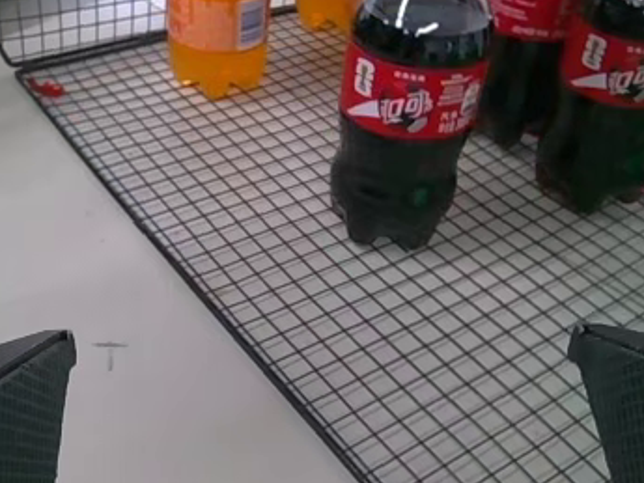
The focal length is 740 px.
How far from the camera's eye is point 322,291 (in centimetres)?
34.3

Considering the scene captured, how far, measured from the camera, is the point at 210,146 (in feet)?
1.402

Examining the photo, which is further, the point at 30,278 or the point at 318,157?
the point at 318,157

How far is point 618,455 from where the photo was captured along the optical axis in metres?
0.093

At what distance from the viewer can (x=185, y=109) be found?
1.502 ft

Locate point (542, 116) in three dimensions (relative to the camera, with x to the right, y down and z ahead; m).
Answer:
(0.123, -0.069, 0.432)

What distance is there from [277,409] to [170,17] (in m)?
0.264

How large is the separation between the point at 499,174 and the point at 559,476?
0.200 meters

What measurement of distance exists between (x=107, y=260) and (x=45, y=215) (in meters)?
0.048

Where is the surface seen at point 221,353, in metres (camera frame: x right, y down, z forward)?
(-0.042, 0.047, 0.304)

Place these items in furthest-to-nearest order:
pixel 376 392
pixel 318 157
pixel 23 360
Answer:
pixel 318 157, pixel 376 392, pixel 23 360

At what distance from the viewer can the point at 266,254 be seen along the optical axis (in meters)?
0.359

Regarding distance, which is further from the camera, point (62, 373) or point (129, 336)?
point (129, 336)

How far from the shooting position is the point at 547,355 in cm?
32.9

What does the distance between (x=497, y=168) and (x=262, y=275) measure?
166 millimetres

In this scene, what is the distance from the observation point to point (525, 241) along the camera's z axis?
0.392 meters

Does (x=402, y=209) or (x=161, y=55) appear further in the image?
(x=161, y=55)

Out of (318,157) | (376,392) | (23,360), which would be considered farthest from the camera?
(318,157)

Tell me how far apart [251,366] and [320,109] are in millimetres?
222

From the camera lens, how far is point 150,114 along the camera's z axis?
44.6 cm

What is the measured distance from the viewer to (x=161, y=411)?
0.276 metres

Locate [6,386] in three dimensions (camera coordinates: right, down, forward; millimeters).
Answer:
(-34, 15, 75)

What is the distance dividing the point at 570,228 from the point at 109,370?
25.2cm
